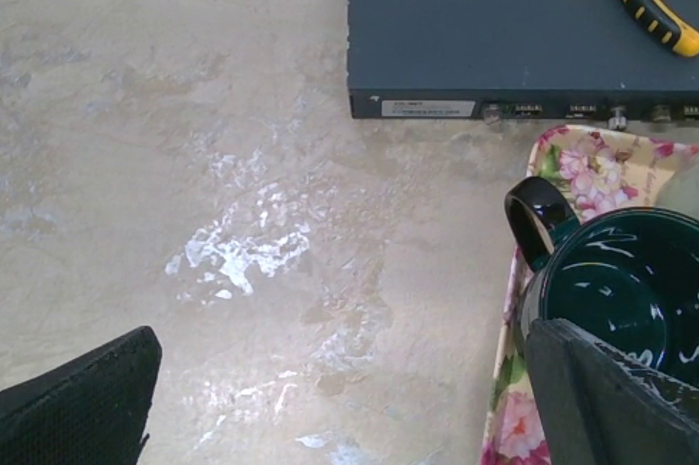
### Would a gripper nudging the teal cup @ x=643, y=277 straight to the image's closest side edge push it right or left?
right

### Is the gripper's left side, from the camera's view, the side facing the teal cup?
no

